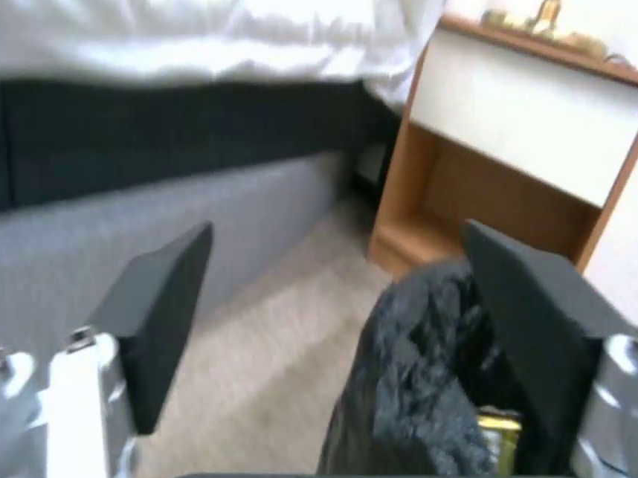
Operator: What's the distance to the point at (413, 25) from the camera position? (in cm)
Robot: 63.3 cm.
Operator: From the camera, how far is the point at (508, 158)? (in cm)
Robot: 69.5 cm.
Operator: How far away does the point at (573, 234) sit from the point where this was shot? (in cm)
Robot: 88.5 cm.
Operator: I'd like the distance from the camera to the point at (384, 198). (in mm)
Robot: 852 mm.
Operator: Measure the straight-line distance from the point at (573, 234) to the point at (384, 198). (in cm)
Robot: 46.1 cm.
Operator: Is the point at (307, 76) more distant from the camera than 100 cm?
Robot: No.
